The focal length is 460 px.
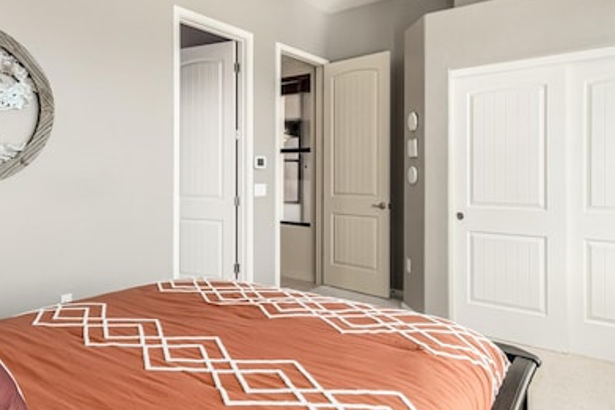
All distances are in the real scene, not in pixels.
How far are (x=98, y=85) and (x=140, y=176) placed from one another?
2.04ft

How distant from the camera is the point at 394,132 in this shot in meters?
4.43

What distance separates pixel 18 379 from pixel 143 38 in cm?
232

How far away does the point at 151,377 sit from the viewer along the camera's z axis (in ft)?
3.82

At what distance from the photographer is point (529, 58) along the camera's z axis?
3.26 meters

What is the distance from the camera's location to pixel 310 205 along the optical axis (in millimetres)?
4959

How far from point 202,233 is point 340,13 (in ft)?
8.70

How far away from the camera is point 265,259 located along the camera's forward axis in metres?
4.00

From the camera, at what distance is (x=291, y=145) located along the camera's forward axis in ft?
16.7

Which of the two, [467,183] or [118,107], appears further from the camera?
[467,183]

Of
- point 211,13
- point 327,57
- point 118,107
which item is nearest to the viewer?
point 118,107

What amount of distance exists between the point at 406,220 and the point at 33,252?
9.46ft

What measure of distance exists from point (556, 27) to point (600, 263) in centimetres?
158

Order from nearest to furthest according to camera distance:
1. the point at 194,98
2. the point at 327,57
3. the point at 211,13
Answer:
the point at 211,13 → the point at 194,98 → the point at 327,57

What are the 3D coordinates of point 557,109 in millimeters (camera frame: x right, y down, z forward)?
(1668, -656, 3227)

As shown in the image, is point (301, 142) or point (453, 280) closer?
point (453, 280)

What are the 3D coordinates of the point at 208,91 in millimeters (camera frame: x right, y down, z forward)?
(-861, -979, 3855)

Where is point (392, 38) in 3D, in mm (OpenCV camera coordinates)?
(802, -1611, 4427)

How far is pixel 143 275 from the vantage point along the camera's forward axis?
9.69ft

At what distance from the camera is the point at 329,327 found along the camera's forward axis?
1579 mm

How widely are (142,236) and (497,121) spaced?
104 inches

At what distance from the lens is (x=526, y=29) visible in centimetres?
326

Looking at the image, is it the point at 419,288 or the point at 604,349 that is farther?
the point at 419,288
